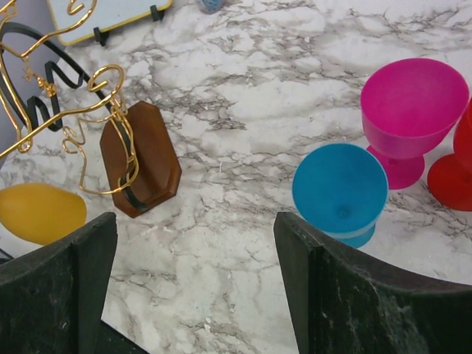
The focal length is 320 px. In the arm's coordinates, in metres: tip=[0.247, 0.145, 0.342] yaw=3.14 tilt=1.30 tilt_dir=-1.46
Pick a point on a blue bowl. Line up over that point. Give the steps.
Blue bowl: pixel (339, 188)
Going straight down, the gripper lands at: (297, 277)
Gap right in the image ≈ 0.067 m
Gap up in the image ≈ 0.071 m
Image right, in the arm's axes = (cos(yaw), sin(yaw)) = (cos(3.14), sin(3.14)) = (-1.000, 0.002)
Image up, in the arm's axes = (-sin(yaw), cos(yaw)) = (-0.002, -1.000)
Move = gap right × image right + gap up × image up = 0.067 × (-1.000, 0.002) + 0.071 × (-0.002, -1.000) = (-0.067, -0.071) m
Goal = tip + move = (0.247, 0.145) + (-0.067, -0.071) = (0.180, 0.074) m
Distance to move = √((-0.067)² + (-0.071)²) = 0.098 m
Already lined up (within 0.02 m)? 0.098 ≥ 0.02, so no
